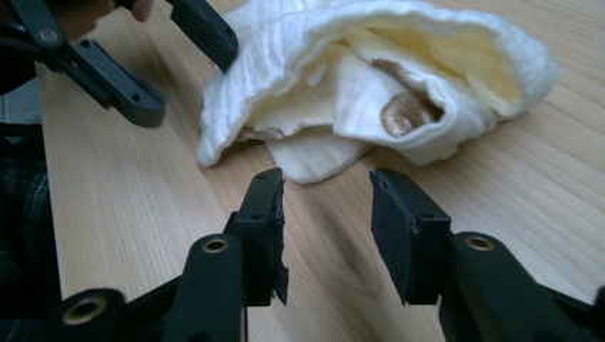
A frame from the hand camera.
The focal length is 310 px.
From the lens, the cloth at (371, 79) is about 13.4 cm away.
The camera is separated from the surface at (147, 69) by 21.9 cm.
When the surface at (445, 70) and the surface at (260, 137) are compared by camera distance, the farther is the surface at (260, 137).
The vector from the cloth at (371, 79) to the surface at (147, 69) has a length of 16.7 cm.
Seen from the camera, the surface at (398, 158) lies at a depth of 14.3 cm.
